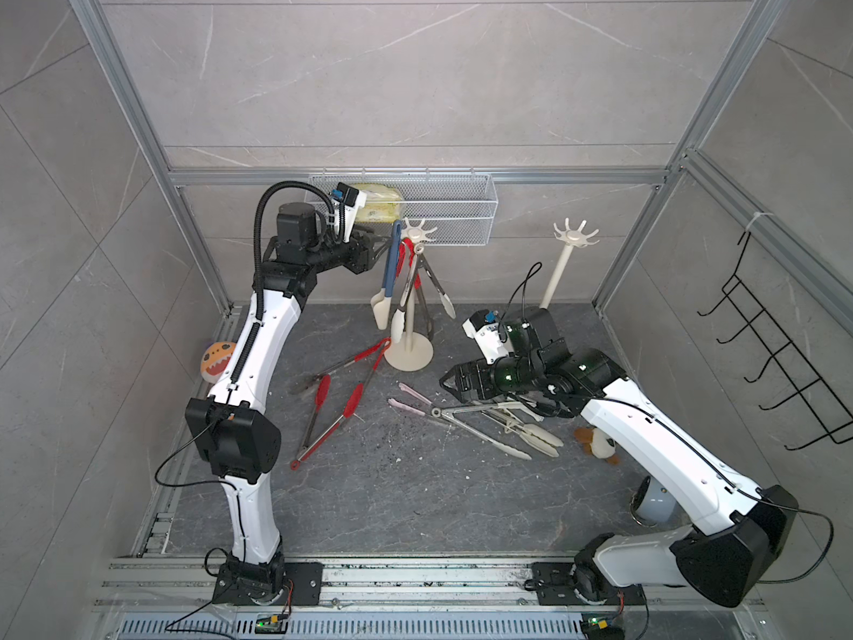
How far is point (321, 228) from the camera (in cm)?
65.0
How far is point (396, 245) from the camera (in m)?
0.796
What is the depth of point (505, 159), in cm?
92.0
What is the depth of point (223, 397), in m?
0.503
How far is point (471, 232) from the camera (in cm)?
98.8
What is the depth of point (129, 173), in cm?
83.6
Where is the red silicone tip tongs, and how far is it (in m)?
(354, 400), 0.947 m
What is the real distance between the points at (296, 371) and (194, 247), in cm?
43.4
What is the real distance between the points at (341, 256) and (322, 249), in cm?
3.9
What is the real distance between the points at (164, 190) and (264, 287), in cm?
57.8
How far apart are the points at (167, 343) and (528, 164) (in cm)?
97.3
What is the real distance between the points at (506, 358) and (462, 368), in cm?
8.4
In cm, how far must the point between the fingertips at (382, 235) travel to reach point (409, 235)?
5.8
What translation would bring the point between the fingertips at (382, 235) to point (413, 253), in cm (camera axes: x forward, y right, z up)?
0.8, 6.2, -3.2
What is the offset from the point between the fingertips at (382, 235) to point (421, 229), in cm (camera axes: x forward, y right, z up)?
3.5, 8.0, 2.1
